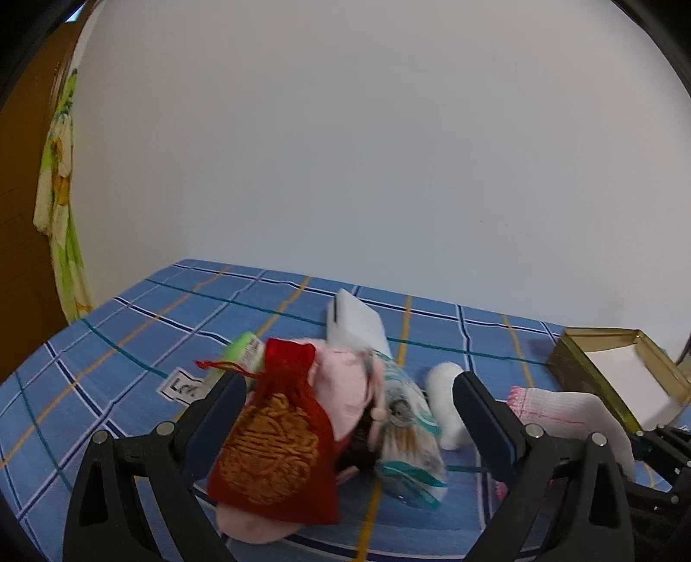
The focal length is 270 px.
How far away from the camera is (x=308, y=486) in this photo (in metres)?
0.107

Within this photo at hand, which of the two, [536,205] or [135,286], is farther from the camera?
[135,286]

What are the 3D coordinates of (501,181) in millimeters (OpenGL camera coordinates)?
(210, 151, -298)

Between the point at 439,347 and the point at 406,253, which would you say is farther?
the point at 406,253

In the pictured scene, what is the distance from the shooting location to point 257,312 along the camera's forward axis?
14.06 inches

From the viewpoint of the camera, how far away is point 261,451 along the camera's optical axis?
0.118 m

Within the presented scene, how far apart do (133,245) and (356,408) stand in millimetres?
741

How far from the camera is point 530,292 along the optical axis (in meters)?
0.352

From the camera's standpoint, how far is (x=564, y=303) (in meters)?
0.338

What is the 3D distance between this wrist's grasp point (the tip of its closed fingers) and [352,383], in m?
0.040

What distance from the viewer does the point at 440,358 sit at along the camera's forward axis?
0.959ft

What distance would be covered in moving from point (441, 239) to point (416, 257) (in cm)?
4.6

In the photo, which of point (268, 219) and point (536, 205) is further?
point (268, 219)

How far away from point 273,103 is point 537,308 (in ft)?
1.765

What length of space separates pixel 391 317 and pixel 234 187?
0.341 meters

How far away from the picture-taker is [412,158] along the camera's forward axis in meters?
0.324

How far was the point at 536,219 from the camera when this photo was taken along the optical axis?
0.303m

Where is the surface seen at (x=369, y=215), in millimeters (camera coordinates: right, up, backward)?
(33, 112, -378)

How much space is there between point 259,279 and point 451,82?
0.432 meters

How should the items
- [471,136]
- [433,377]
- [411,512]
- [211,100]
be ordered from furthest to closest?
[211,100] > [471,136] > [433,377] > [411,512]

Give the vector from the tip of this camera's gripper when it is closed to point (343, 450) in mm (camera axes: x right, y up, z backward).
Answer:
(-2, -64, -16)

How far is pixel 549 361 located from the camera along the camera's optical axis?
0.269 metres

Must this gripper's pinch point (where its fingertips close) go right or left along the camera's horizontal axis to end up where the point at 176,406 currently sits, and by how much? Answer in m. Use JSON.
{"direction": "left", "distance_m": 0.158}

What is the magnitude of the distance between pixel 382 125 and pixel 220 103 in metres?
0.288

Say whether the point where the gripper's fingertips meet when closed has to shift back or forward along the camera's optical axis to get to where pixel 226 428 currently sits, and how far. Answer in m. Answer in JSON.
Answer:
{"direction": "back", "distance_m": 0.050}

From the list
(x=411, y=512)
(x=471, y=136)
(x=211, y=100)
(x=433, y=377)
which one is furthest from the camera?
(x=211, y=100)

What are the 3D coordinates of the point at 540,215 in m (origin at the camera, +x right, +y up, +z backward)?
(0.276, 0.109, -0.298)
